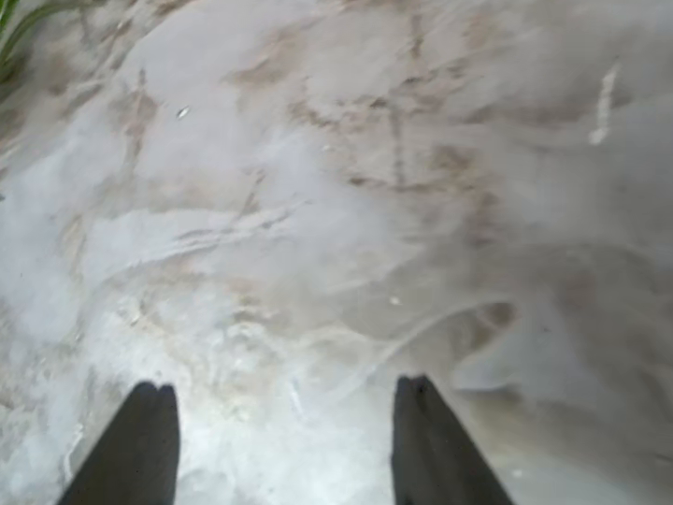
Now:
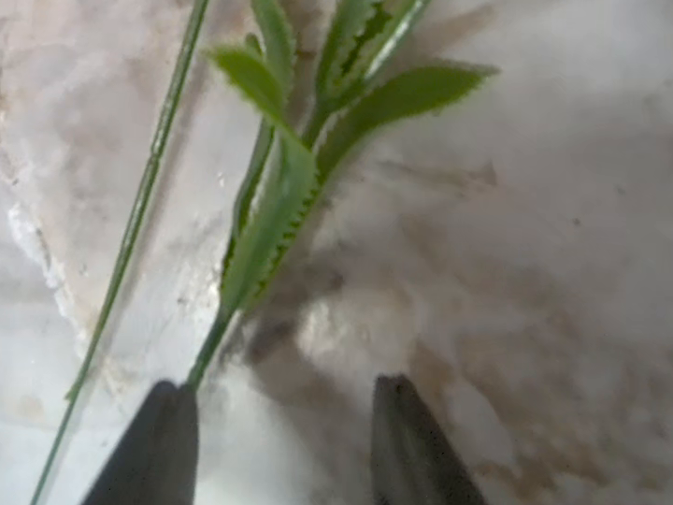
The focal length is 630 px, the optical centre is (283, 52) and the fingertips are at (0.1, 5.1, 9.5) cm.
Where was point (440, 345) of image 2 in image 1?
out of view
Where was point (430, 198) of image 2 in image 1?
out of view
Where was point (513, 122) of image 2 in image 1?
[6, 224]
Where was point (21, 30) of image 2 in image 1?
out of view
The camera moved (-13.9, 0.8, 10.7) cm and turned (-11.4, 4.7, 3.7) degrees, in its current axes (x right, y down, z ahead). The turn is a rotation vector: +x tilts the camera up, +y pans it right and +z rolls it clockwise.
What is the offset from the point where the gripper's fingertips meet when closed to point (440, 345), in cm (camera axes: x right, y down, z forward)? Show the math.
Same point in image 1: out of view, so can't triangulate
Estimated depth ≈ 10.0 cm
Right of the camera ≈ 2.5 cm
Down from the camera ≈ 4.3 cm
Offset = (right, down, depth) − fingertips = (2.5, 4.3, 10.0) − (0.1, 5.1, 9.5) = (2.4, -0.8, 0.5) cm
Between the fingers? maybe
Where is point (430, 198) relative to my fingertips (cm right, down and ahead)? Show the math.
Same point in image 1: out of view, so can't triangulate
Estimated depth ≈ 10.0 cm
Right of the camera = (x − centre x) × depth / focal length = (430 − 283) × 10.0 / 630 = 2.3 cm
Down from the camera = (y − centre y) × depth / focal length = (198 − 52) × 10.0 / 630 = 2.3 cm
Offset = (right, down, depth) − fingertips = (2.3, 2.3, 10.0) − (0.1, 5.1, 9.5) = (2.2, -2.8, 0.5) cm
Between the fingers? no
